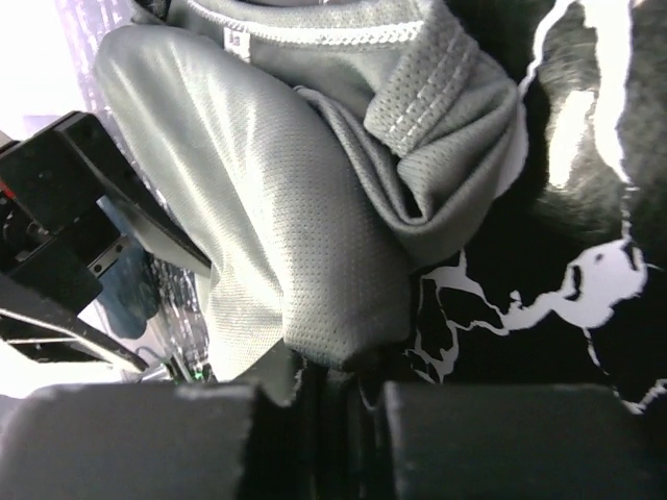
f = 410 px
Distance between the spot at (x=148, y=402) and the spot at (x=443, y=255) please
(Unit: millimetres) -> 77 mm
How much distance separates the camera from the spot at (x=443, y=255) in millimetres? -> 97 mm
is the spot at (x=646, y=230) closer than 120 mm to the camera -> yep
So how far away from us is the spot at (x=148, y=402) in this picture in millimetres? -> 33 mm
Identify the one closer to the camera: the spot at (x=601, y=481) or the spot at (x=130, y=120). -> the spot at (x=601, y=481)
